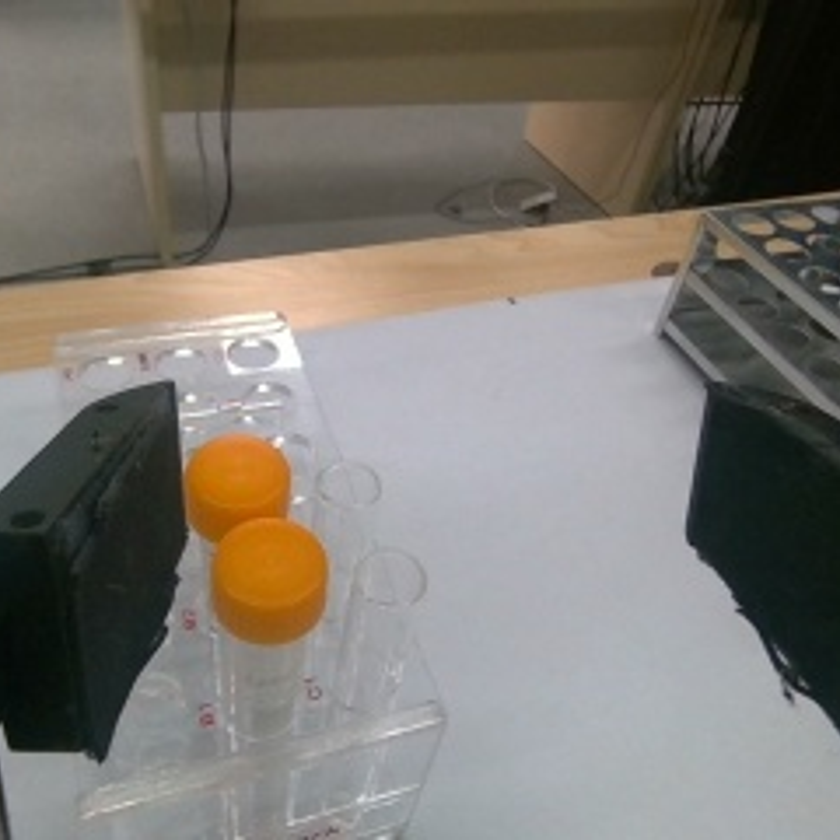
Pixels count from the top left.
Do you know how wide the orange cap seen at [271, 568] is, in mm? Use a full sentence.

The breadth of the orange cap seen at [271, 568] is about 20 millimeters.

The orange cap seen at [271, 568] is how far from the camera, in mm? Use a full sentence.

The camera sees the orange cap seen at [271, 568] at a depth of 134 millimeters.

